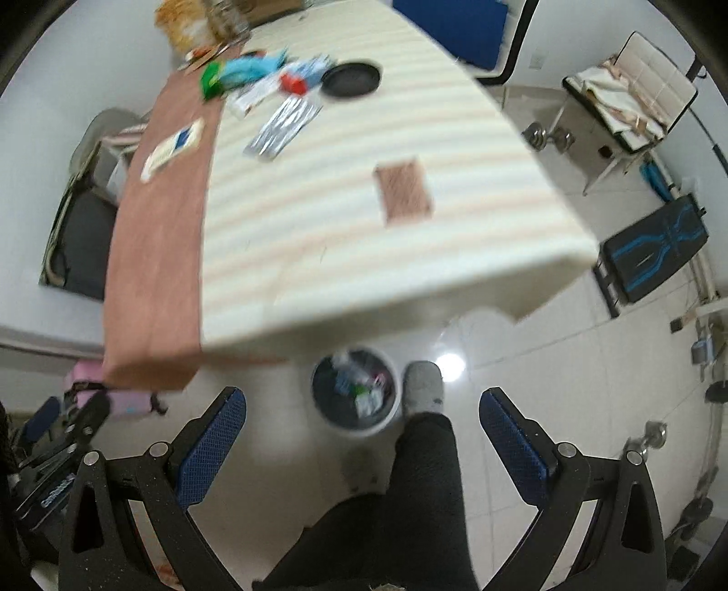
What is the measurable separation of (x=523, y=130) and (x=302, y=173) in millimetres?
1397

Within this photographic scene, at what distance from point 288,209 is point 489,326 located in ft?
2.715

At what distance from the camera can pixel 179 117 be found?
405 millimetres

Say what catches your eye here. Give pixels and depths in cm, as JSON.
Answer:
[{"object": "trash bin", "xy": [357, 393], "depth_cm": 80.8}]

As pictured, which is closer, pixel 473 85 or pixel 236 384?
pixel 473 85

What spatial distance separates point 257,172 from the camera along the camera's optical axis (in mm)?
314

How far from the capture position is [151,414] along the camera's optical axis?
1065mm

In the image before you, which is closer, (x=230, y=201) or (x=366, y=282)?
(x=366, y=282)

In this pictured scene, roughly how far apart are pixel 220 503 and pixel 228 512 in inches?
2.16

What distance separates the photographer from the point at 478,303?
341 millimetres

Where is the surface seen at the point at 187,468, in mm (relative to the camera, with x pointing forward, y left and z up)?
(61, 51, -47)

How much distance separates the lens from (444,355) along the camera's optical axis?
0.918 metres

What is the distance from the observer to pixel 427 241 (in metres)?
0.258

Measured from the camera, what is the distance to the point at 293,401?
38.25 inches

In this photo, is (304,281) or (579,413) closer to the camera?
(304,281)

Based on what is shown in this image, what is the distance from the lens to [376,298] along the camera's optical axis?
0.849ft

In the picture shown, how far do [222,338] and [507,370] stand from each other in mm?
904

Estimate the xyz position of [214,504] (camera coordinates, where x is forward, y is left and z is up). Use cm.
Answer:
(93.7, 67.6, -89.7)
